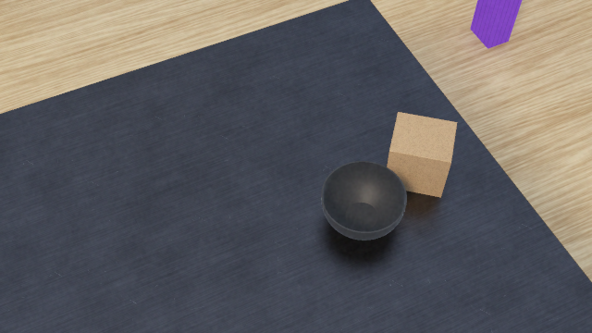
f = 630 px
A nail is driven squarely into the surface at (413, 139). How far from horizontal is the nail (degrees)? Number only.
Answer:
90
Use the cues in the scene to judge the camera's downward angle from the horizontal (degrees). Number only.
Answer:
55
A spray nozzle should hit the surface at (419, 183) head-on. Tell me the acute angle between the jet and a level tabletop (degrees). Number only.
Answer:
0
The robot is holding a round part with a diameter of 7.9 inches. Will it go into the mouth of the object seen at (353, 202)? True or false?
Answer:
False.
